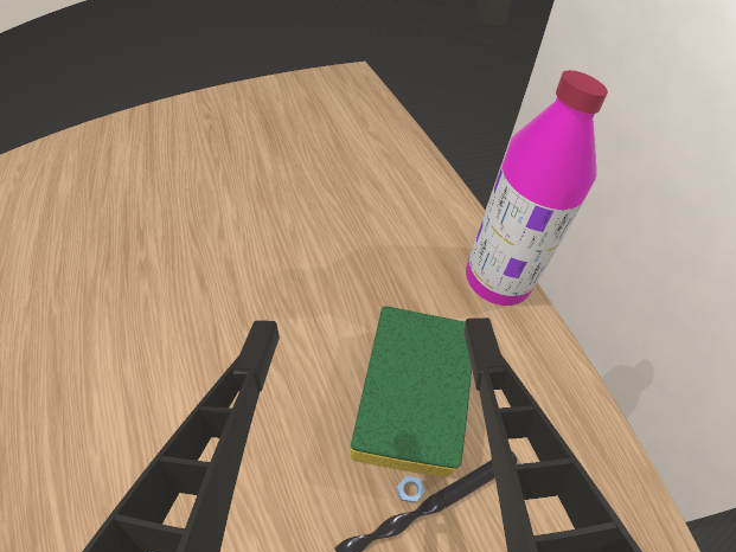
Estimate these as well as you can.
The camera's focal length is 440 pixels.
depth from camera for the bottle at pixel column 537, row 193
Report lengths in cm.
26
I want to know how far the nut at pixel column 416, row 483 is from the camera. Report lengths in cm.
26
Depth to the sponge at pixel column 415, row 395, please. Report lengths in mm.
269
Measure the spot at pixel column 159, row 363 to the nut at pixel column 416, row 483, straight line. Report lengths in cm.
21
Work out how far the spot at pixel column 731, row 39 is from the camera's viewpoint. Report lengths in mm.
354
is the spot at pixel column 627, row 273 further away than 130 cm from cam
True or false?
False.
